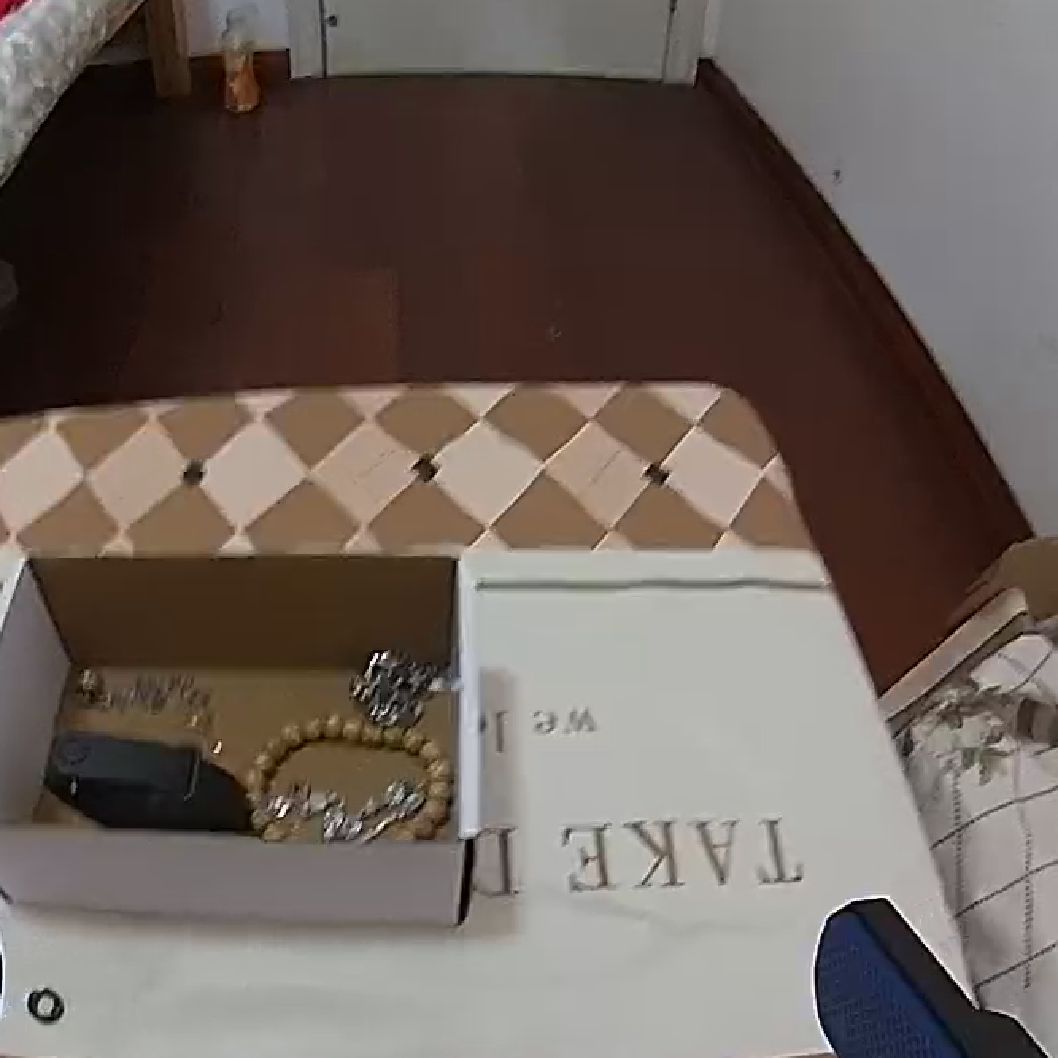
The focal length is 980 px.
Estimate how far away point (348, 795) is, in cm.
38.2
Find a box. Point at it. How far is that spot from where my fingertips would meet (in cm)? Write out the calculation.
Where the fingertips would meet: at (414, 894), depth ~ 12.9 cm
Box: at (275, 637), depth ~ 40.6 cm
Forward = object depth - fingertip depth = 40.6 - 12.9 = 27.7 cm
Right of the fingertips ~ -5.5 cm
Down from the fingertips ~ -3.1 cm
Total distance = sqrt(forward**2 + right**2 + down**2) = sqrt(27.7**2 + (-5.5)**2 + (-3.1)**2) = 28.4 cm
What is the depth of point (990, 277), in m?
1.021
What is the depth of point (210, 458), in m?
0.506
